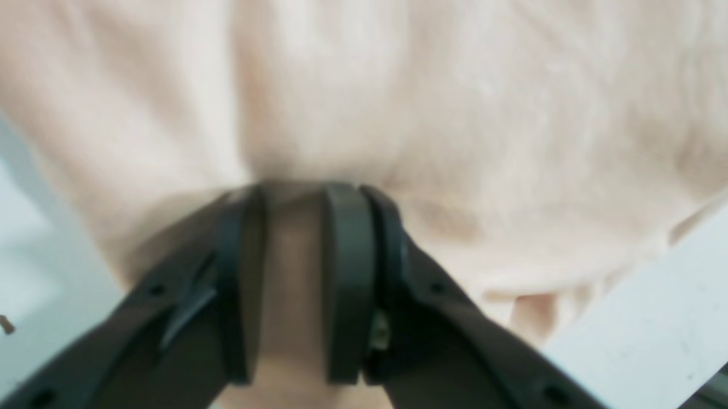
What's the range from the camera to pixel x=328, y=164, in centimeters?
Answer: 11.6
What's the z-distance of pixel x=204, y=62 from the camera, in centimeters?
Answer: 9.9
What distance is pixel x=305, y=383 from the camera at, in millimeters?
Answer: 113
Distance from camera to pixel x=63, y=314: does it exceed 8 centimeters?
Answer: yes
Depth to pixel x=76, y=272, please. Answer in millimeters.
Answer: 99
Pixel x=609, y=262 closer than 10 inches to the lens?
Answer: yes
